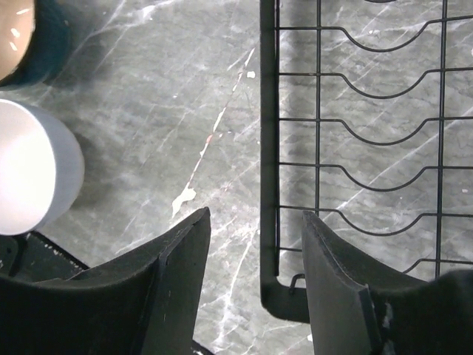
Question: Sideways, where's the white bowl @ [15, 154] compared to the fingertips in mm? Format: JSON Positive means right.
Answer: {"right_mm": -250}

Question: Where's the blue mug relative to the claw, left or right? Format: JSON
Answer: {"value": "left"}

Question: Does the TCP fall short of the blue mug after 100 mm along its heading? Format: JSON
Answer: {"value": true}

